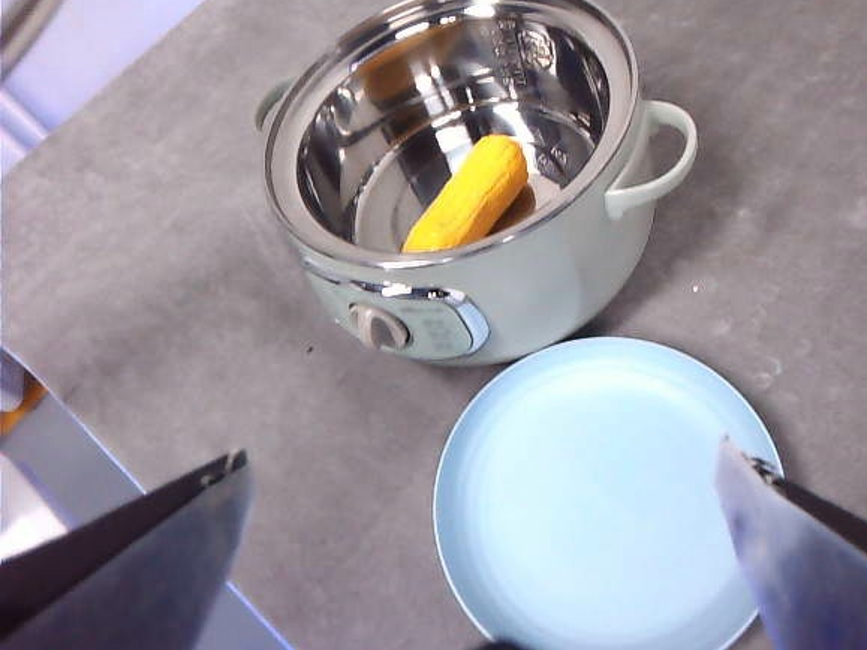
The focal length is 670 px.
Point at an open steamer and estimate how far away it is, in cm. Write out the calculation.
Position in the image: (493, 280)
Endpoints: (317, 292), (633, 49)
Size in pixels = sqrt((633 - 317)^2 + (292 - 49)^2) = 399 px
True size ≈ 23.5 cm
Distance from the camera = focal length * true size / size in pixels = 670 * 23.5 / 399 = 39.5 cm
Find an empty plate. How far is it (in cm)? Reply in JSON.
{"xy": [599, 503], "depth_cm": 40.2}
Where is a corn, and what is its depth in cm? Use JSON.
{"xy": [467, 196], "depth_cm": 44.2}
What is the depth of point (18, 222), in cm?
68.9
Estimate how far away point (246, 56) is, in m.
0.73
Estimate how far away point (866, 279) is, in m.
0.44
